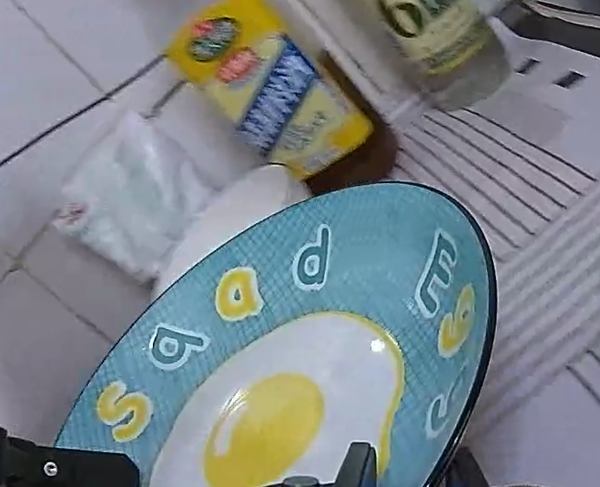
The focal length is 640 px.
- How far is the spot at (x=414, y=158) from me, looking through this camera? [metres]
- Around 0.426 metres.
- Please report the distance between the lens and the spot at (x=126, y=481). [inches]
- Looks like 8.8 inches.
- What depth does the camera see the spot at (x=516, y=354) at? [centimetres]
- The camera is 24.6 centimetres from the spot at (x=516, y=354).
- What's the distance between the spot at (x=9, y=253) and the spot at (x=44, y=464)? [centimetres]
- Approximately 33.7 centimetres.
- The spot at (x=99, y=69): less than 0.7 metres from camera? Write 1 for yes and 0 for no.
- 1
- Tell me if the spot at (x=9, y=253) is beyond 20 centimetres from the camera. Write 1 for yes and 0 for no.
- 1
